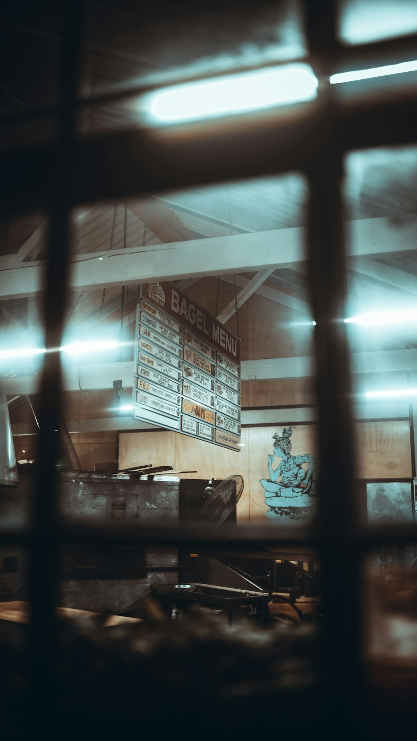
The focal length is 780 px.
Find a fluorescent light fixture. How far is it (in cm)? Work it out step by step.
Position in the image: (233, 93)
Edge pixels: (146, 108), (316, 80)
Span in the image = √((316 − 146)² + (108 − 80)²) = 172 px
True span ≈ 105.0 cm
Distance from the camera = focal length × true span / span in the image = 780 × 105.0 / 172 = 476.2 cm
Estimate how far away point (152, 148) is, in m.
4.18
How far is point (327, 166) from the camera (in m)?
4.01
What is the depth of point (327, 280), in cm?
398.0
